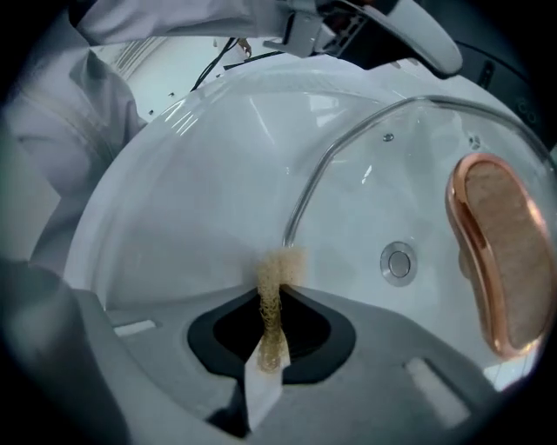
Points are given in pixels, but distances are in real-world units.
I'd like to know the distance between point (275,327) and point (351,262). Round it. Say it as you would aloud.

twelve centimetres

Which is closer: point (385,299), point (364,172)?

point (385,299)

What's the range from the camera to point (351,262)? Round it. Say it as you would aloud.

fifteen centimetres

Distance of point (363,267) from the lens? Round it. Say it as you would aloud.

fifteen centimetres

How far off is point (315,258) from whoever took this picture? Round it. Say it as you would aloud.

seventeen centimetres

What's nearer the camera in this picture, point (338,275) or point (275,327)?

point (275,327)

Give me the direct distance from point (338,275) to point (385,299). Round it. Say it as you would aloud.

seven centimetres

